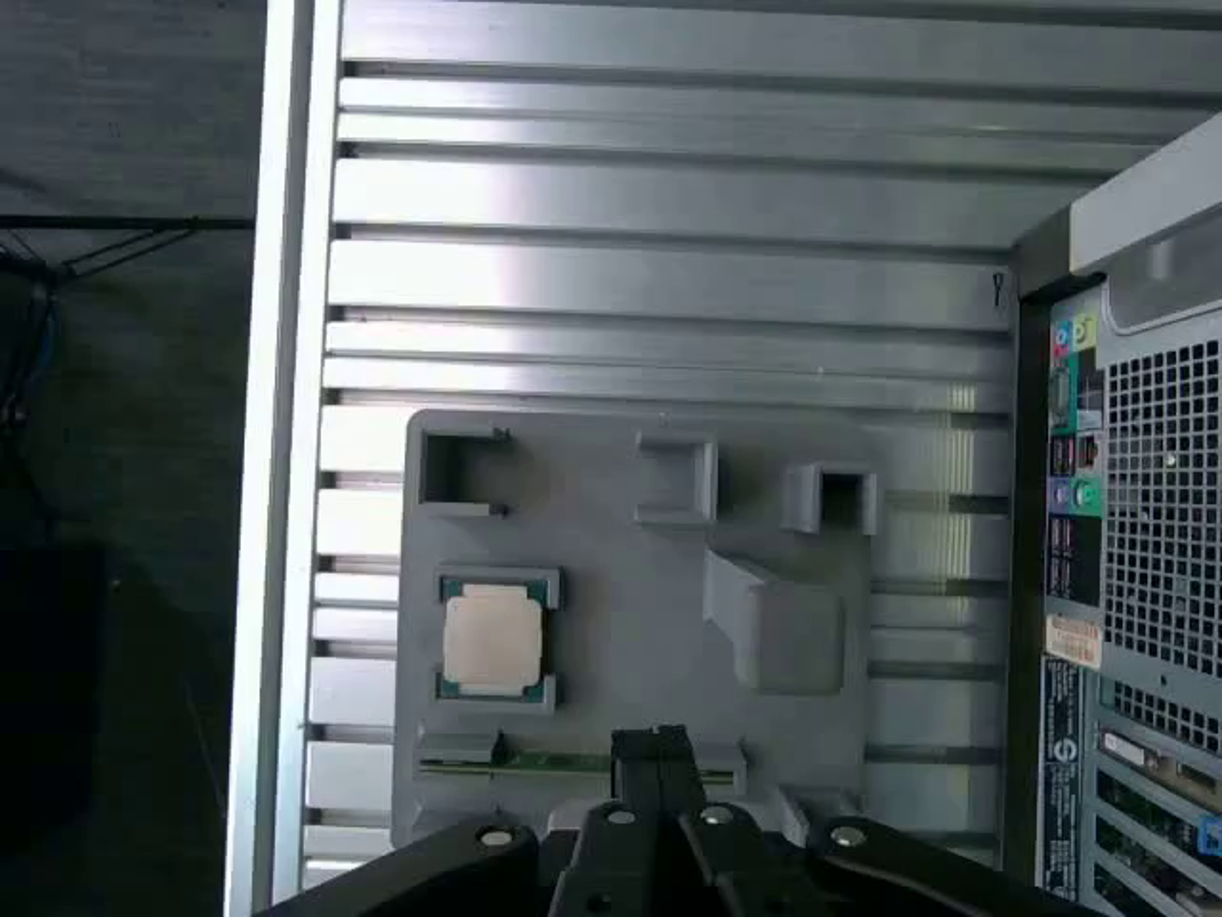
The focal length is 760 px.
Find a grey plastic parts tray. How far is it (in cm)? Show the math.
Pixel: (673, 564)
Opposite edges: (400, 627), (866, 635)
Apparent size = √((866 - 400)² + (635 - 627)²) = 466 px
Actual size ≈ 21.7 cm
Distance from the camera = focal length × actual size / apparent size = 760 × 21.7 / 466 = 35.4 cm
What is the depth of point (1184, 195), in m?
0.244
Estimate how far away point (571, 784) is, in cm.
34.8
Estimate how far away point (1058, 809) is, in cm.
33.9
